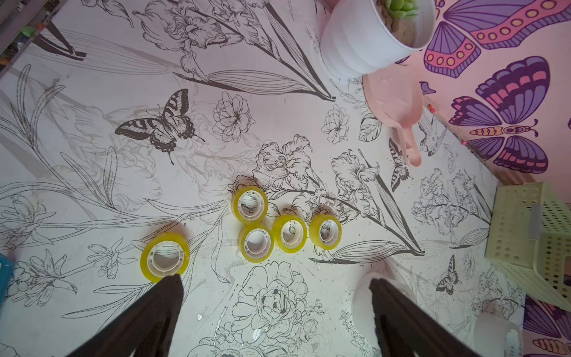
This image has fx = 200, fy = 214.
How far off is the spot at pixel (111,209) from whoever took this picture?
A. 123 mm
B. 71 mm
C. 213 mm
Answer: C.
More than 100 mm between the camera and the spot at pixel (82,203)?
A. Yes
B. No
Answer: A.
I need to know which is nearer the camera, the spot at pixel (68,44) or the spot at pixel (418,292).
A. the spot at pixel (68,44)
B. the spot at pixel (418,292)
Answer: A.
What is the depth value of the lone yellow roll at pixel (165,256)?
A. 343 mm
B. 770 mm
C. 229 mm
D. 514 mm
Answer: C.
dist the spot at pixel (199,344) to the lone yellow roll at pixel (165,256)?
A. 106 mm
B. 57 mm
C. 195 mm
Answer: A.
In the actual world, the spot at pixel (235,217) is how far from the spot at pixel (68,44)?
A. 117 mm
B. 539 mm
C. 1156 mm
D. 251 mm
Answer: D.
